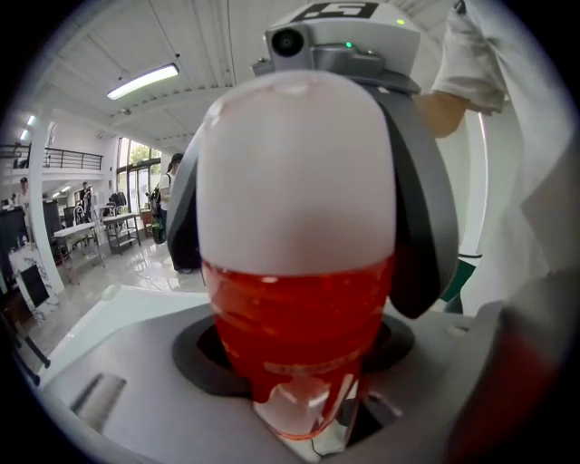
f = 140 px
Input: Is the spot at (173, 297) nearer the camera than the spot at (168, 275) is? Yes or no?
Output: yes
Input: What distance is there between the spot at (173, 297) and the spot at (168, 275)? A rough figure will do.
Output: About 1500 millimetres apart.
